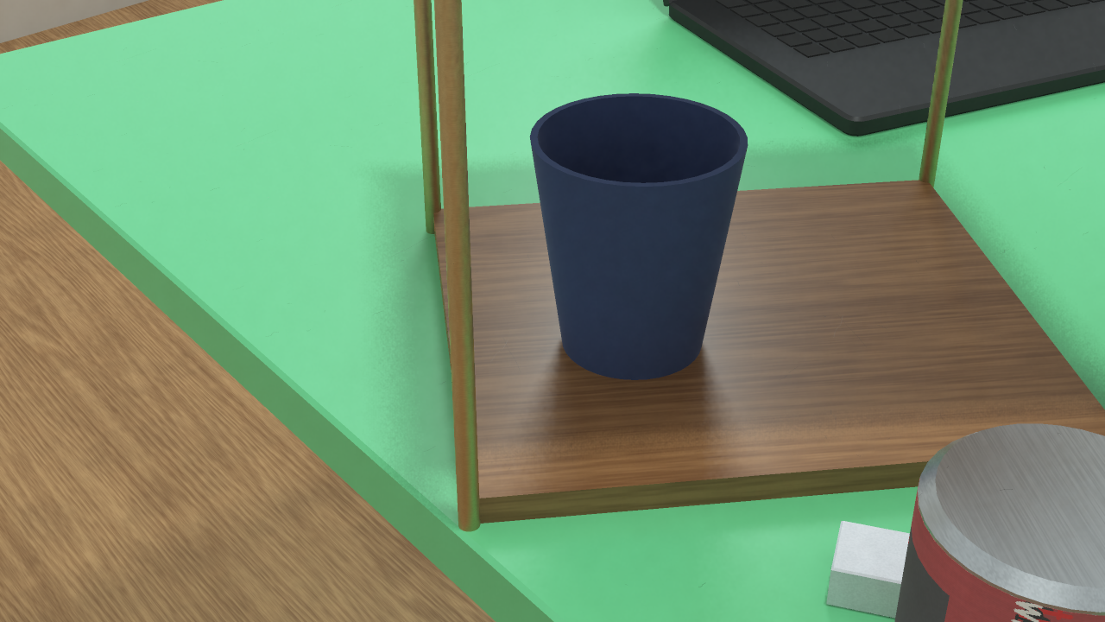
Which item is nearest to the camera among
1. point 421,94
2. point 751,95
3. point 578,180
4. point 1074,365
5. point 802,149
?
point 578,180

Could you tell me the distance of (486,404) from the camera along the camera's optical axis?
0.574 m

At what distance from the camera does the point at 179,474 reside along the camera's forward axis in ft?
5.839

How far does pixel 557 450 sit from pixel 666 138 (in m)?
0.144

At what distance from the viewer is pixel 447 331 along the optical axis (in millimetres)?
623

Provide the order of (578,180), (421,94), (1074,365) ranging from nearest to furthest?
1. (578,180)
2. (1074,365)
3. (421,94)

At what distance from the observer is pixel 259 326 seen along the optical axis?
646 millimetres

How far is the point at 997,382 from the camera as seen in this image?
58.7 centimetres

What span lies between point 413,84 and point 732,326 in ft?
1.105

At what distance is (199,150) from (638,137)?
0.304 metres

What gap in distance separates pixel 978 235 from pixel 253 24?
0.507 m

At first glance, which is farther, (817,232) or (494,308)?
(817,232)

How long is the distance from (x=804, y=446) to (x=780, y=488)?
0.83 inches

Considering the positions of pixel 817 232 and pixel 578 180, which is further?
pixel 817 232

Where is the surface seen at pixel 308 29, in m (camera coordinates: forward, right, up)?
(0.956, -0.163, 0.187)

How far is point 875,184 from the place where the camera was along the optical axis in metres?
0.737

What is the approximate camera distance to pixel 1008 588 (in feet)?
1.140

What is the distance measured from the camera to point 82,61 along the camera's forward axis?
910 millimetres

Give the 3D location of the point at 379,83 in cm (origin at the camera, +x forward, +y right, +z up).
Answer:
(88.0, -10.6, 14.0)

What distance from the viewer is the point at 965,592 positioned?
1.173 feet

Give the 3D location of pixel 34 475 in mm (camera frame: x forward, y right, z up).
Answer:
(1779, -643, -204)

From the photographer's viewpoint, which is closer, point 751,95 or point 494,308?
point 494,308

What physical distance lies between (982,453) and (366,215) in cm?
41.6
